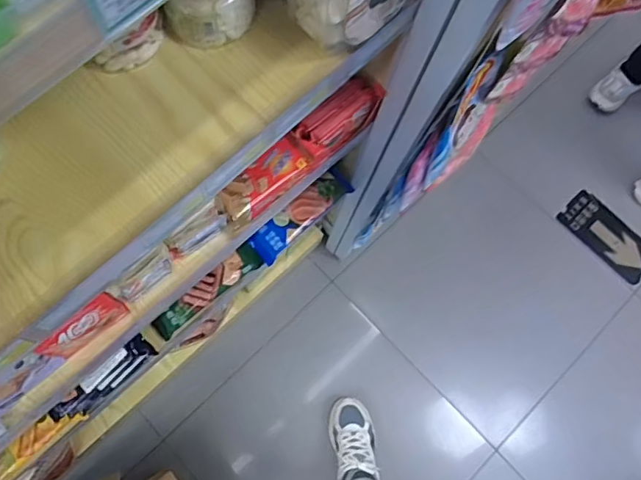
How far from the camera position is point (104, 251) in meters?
0.426

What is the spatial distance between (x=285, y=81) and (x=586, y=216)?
54.46 inches

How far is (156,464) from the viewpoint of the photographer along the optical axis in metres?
1.261

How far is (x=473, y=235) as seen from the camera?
1.939 meters

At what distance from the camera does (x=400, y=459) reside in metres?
2.004

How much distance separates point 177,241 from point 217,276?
306mm

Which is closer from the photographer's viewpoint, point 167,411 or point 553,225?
point 167,411

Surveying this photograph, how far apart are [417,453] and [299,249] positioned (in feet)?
3.674

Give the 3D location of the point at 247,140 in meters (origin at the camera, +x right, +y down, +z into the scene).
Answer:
(-0.067, -0.090, 0.462)

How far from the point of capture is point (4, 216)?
1.384ft

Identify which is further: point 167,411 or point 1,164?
point 167,411

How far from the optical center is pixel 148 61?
0.472 meters

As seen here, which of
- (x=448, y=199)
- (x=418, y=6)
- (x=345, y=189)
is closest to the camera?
(x=418, y=6)

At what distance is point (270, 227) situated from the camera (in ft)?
3.060

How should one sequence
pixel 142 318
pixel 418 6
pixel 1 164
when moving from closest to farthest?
pixel 1 164, pixel 418 6, pixel 142 318

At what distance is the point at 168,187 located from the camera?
444 mm

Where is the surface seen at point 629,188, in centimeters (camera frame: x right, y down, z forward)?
(93.7, -15.6, 163.3)

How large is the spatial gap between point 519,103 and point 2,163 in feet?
5.776

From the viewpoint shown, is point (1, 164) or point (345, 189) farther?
point (345, 189)

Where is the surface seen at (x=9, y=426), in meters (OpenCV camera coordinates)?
(-0.375, 0.225, 0.592)

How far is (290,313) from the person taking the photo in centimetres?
139.8

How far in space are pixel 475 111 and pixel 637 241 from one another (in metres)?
1.194

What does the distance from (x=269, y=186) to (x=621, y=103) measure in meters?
1.486
